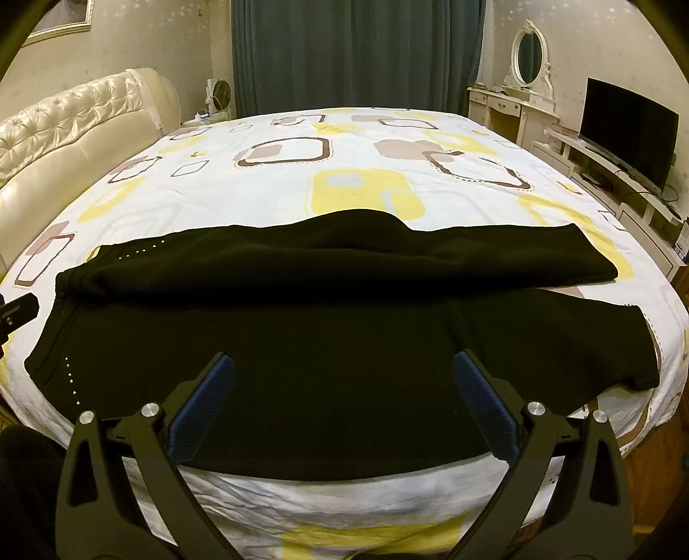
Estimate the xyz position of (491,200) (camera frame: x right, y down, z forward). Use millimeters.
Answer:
(260, -136, 404)

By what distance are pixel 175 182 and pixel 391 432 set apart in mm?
684

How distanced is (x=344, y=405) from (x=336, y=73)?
2938 millimetres

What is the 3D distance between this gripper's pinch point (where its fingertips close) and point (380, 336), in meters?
0.080

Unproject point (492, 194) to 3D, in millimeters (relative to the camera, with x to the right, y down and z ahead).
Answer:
(277, -155, 424)

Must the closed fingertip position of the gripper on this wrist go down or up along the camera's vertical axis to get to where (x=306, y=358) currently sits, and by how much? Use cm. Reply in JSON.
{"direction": "down", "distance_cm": 2.3}

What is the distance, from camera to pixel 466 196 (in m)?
0.413

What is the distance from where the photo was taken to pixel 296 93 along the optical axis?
88.83 inches

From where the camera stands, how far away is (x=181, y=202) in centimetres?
43.5

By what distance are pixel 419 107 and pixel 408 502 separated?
124.18 inches

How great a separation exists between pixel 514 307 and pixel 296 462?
231 mm

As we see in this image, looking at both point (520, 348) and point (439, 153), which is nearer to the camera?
point (520, 348)

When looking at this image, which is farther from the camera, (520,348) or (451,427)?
(520,348)

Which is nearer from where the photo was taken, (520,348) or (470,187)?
(520,348)

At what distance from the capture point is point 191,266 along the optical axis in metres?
0.230

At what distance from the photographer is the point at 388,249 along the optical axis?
26.7 cm

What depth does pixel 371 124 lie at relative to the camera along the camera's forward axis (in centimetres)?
87.4

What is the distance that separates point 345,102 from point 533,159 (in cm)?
226.6

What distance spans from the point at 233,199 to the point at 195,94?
2.376 metres

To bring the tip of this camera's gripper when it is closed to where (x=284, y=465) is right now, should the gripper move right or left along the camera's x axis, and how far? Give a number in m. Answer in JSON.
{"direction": "left", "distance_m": 0.038}

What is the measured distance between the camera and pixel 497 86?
1958 mm

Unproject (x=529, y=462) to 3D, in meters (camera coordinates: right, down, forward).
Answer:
(0.044, 0.044, 0.040)

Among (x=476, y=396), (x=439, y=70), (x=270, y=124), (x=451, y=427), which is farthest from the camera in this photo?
(x=439, y=70)

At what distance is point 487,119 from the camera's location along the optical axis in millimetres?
2021

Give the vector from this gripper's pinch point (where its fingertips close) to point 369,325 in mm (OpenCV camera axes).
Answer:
(19, 2, 82)

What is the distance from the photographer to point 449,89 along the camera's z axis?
2.256 metres

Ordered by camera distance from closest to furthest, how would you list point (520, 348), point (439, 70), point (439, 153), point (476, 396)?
point (476, 396), point (520, 348), point (439, 153), point (439, 70)
